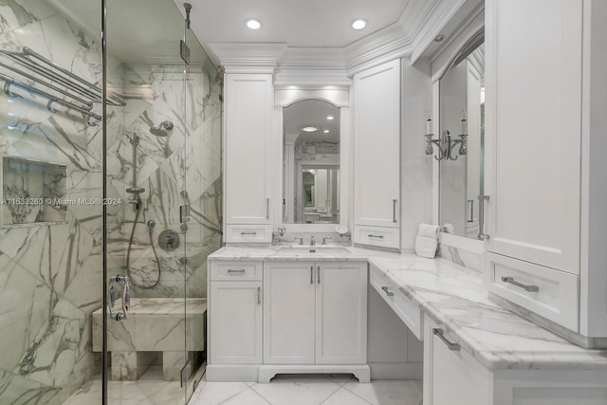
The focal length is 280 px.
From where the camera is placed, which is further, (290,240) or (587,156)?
(290,240)

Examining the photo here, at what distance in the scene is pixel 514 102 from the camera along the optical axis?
1.04 meters

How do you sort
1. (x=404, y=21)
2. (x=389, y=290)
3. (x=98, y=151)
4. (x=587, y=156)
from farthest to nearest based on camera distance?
(x=404, y=21) → (x=389, y=290) → (x=98, y=151) → (x=587, y=156)

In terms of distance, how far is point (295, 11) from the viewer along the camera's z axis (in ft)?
6.60

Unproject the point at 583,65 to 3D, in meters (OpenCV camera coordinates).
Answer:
(0.78, -0.38, 0.80)

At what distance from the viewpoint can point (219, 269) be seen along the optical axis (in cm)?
211

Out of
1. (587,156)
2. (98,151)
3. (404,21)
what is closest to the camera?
(587,156)

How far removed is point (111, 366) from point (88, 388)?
0.11 m

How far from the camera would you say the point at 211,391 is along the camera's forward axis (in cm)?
199

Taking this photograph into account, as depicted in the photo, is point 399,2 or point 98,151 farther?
point 399,2

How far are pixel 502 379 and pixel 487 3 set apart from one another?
1.42m

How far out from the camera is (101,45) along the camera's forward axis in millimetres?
1249

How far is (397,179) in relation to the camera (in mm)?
2219

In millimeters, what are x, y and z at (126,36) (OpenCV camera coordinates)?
(-878, -824, 1412)

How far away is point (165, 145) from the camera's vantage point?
1751mm

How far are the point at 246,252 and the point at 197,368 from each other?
0.96 metres

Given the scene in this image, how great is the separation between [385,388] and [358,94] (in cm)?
230

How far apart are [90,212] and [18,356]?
60 centimetres

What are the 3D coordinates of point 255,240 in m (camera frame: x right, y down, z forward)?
(-0.41, 0.33, 2.46)

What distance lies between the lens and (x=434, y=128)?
2182 mm

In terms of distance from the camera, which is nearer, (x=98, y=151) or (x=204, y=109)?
(x=98, y=151)

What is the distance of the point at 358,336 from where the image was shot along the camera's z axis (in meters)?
2.11

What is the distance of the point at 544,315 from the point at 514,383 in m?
0.26
